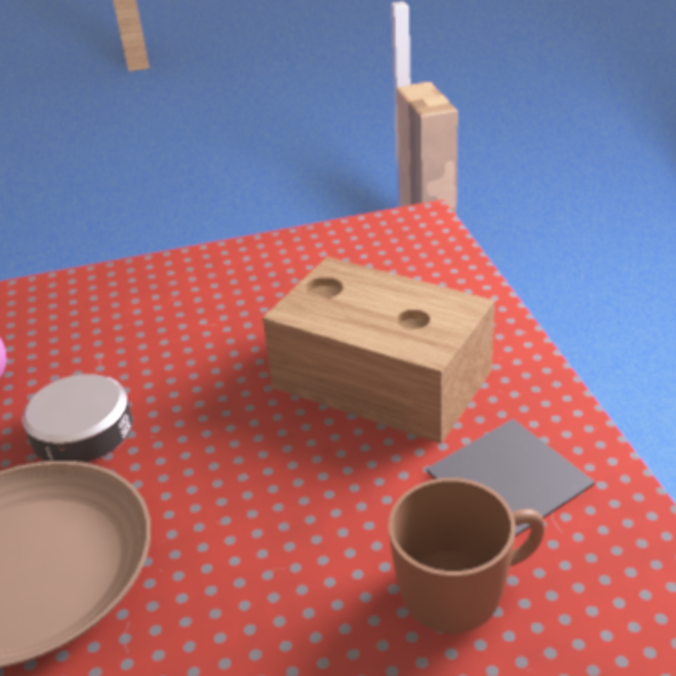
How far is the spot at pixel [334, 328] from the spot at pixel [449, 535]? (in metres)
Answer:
0.20 m
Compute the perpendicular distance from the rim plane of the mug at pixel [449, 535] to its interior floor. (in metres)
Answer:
0.07 m
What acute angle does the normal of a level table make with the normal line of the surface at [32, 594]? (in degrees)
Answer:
0°
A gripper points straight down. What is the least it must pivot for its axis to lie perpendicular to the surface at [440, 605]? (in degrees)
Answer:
84°
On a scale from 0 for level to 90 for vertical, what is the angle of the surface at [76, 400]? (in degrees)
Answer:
0°
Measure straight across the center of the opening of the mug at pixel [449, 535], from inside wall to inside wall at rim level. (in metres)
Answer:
0.08 m
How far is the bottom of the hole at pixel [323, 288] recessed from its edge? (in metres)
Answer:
0.01 m
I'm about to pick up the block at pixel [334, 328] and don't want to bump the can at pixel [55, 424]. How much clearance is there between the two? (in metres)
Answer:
0.12 m
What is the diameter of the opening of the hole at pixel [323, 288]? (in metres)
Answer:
0.04 m
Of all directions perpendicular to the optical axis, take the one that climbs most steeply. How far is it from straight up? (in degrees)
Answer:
37°
